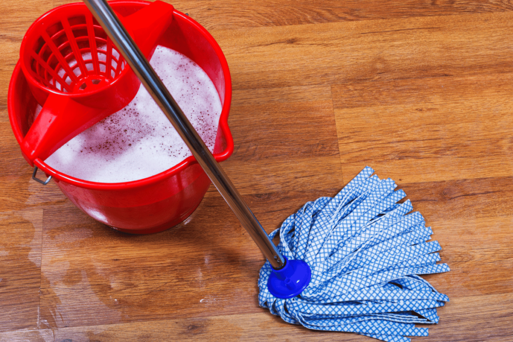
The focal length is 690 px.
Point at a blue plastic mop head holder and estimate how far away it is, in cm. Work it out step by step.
Location: (289, 279)
Edge pixels: (270, 292), (308, 266)
Size in pixels = sqrt((308 - 270)**2 + (292 - 266)**2) = 46 px
Physical size ~ 6.5 cm
Depth = focal length * physical size / size in pixels = 690 * 6.5 / 46 = 97.5 cm
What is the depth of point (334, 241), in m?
0.990
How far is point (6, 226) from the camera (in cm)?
102.9
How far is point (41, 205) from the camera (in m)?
1.037
